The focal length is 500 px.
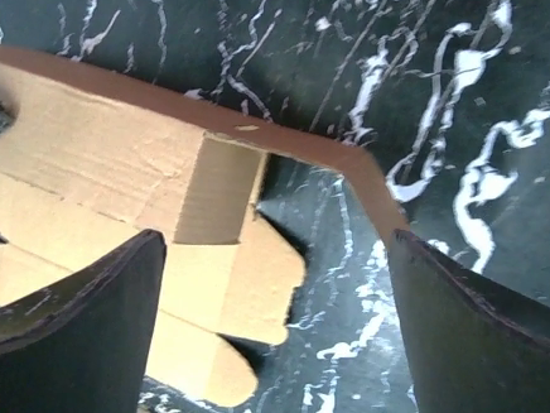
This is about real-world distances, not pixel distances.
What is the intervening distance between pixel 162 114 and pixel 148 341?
0.10m

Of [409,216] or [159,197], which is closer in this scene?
[159,197]

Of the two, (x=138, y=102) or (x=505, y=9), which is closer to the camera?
(x=138, y=102)

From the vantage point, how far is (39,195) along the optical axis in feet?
1.12

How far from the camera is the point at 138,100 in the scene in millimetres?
222

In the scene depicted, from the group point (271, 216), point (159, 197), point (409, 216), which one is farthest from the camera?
point (271, 216)

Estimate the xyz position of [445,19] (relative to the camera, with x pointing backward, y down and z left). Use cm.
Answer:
(-24.5, -9.5, -8.7)

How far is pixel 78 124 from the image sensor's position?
21.4cm

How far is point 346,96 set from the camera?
0.879 ft

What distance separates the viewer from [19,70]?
220mm

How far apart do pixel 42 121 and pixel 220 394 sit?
0.668 feet

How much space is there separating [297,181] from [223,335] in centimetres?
11.2

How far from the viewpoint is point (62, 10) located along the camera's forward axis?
0.31m

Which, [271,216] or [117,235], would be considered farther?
[117,235]

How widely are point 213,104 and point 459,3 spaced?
143 millimetres

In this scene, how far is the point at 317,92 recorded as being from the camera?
0.27m

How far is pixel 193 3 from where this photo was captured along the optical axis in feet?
0.93

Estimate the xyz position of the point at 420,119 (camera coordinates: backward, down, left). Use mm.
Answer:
(-258, -46, -77)

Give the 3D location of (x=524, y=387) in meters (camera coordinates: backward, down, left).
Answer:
(-0.070, 0.025, -0.035)

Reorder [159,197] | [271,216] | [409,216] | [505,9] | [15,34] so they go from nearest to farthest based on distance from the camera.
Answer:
[159,197] → [505,9] → [409,216] → [271,216] → [15,34]

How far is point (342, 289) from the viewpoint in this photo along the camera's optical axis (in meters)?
0.29

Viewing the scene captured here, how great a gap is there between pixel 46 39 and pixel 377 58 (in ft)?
0.71

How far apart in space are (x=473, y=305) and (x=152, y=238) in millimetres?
87
